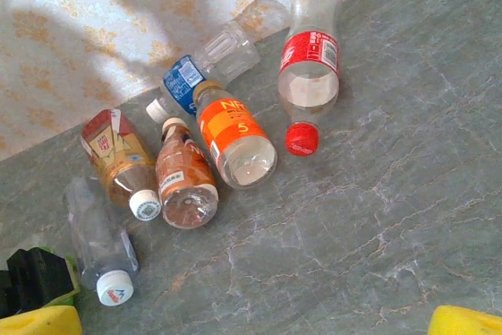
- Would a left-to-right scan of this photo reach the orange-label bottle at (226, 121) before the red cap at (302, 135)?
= yes
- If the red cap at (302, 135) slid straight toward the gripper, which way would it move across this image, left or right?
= left
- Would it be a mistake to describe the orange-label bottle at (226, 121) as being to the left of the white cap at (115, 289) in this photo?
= yes
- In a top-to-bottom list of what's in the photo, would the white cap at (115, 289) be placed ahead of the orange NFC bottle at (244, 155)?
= no
